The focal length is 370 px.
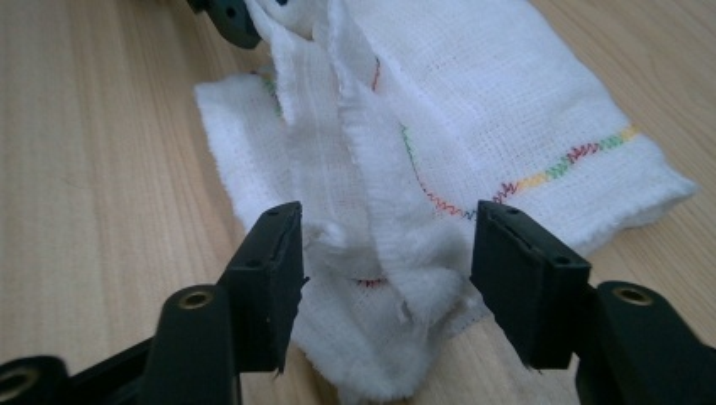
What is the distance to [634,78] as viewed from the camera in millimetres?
187

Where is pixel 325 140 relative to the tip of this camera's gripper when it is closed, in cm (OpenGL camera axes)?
(-1.9, 2.6, -0.3)

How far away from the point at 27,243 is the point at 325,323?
0.340 feet

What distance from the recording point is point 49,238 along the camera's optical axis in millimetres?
122

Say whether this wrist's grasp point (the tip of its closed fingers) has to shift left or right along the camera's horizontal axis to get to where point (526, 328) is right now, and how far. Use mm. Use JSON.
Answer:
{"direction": "right", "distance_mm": 25}

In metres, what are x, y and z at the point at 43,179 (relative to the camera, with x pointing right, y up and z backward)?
(-0.114, 0.008, -0.132)

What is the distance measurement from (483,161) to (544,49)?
0.173ft

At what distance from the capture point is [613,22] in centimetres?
20.8

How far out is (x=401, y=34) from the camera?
0.14 meters

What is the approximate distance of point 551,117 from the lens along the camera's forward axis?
13.0 cm

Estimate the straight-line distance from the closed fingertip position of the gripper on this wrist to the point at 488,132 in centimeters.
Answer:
5.2

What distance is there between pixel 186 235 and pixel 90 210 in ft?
0.12

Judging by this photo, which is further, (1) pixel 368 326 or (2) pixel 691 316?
(2) pixel 691 316

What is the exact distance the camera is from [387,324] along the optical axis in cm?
10.1

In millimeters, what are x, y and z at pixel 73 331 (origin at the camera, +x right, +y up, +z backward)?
(-85, -39, -110)

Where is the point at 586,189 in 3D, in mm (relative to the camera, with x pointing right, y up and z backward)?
(74, 4, -118)

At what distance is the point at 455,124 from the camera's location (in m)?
0.13

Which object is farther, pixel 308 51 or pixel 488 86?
pixel 488 86

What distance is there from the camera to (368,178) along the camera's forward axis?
0.282 feet

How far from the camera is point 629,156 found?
0.12 m

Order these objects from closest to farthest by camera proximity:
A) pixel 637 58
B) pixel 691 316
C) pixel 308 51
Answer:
pixel 308 51, pixel 691 316, pixel 637 58

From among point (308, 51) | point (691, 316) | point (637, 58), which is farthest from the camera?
point (637, 58)

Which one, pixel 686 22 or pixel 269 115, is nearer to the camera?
pixel 269 115

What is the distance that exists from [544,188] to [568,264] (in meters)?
0.06

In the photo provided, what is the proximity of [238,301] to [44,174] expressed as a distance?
0.12 m

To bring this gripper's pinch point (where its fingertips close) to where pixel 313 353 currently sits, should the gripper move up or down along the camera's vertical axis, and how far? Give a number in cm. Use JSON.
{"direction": "down", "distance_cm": 3.8}
